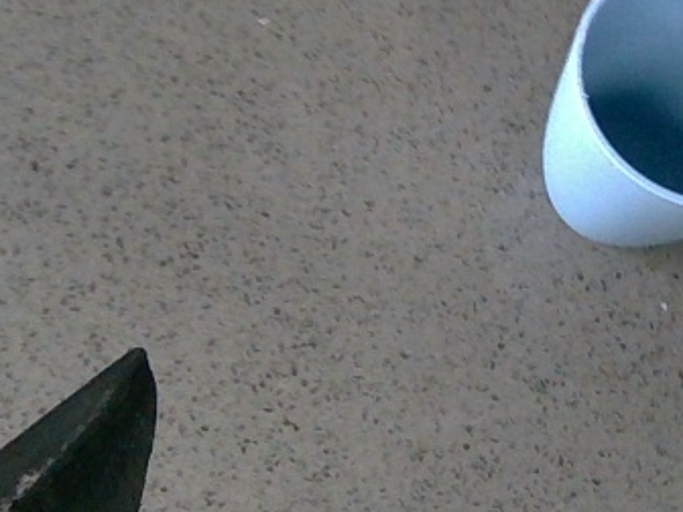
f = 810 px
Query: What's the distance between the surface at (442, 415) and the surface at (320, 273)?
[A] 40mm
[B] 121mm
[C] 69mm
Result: C
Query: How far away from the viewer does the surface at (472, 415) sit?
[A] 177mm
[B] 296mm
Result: B
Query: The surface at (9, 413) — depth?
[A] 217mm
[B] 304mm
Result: B
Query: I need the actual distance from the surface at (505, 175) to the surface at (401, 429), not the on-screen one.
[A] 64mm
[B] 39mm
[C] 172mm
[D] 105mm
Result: D
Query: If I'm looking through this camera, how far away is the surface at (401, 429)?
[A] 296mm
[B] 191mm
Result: A
